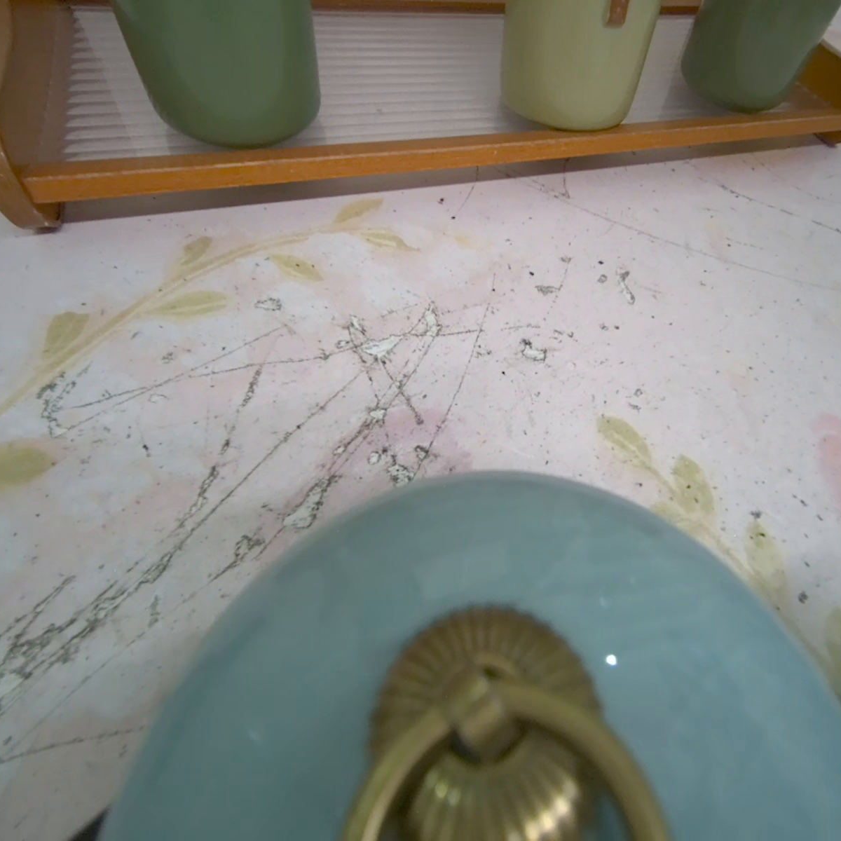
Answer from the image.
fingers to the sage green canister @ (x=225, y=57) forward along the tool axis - 0.158 metres
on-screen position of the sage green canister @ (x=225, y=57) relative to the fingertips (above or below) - above
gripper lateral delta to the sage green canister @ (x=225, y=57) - 0.102 metres left
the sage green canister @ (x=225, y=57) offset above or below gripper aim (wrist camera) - 0.119 metres up
